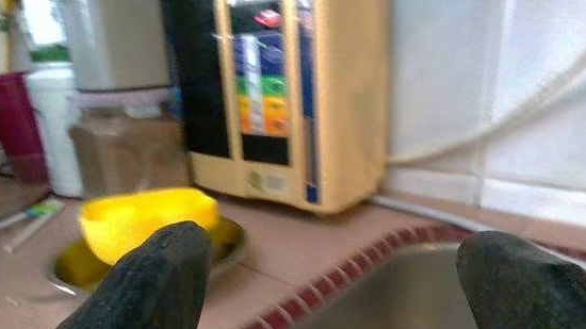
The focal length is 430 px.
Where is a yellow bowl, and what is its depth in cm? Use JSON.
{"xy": [116, 224], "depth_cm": 32.2}
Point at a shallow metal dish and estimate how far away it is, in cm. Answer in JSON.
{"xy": [76, 272], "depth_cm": 34.3}
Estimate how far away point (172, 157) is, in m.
0.508
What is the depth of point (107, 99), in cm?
45.9
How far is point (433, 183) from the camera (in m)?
0.515
